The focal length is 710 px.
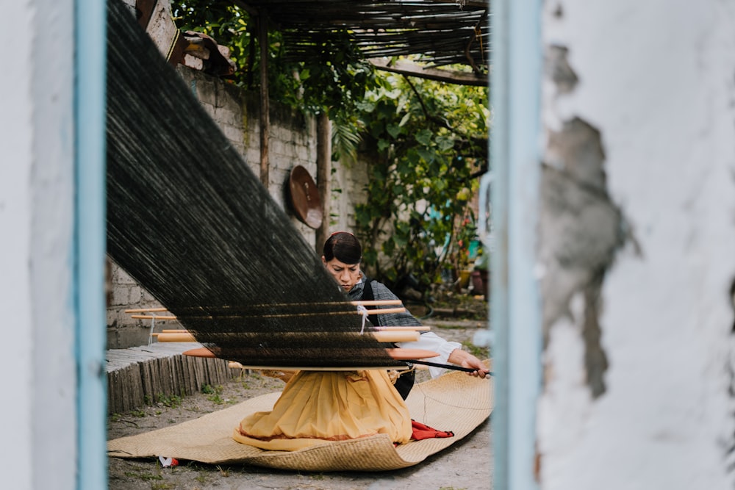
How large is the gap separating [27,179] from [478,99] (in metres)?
6.53

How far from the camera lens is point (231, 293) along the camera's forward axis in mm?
2164

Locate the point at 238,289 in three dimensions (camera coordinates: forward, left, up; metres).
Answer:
(2.15, 0.39, -0.14)

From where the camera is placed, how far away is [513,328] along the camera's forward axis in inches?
33.6

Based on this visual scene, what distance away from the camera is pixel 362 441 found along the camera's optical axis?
2.53 metres

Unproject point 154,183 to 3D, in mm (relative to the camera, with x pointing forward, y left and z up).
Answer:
(1701, 512, 149)

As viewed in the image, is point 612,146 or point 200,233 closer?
point 612,146

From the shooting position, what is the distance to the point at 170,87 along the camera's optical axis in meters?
1.47

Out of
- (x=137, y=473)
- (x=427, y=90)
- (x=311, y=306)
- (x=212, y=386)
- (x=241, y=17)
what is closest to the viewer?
(x=311, y=306)

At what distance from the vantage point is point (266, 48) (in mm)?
4777

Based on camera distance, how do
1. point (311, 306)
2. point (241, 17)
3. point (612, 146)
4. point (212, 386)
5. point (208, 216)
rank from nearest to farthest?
point (612, 146) < point (208, 216) < point (311, 306) < point (212, 386) < point (241, 17)

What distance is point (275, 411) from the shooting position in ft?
9.50

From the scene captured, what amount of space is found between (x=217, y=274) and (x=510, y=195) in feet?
4.45

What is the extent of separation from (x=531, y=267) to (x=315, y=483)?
6.24 ft

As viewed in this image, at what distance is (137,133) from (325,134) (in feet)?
15.3

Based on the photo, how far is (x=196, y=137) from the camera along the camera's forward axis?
1575 mm

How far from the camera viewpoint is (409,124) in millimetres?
7441

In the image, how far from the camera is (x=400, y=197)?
7711 millimetres

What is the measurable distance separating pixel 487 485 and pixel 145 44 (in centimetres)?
188

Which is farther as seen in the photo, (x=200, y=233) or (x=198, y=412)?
(x=198, y=412)

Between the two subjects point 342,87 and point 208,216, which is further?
point 342,87

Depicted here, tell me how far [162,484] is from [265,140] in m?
2.96

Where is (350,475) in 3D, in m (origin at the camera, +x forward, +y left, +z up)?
(2.61, 0.06, -0.85)
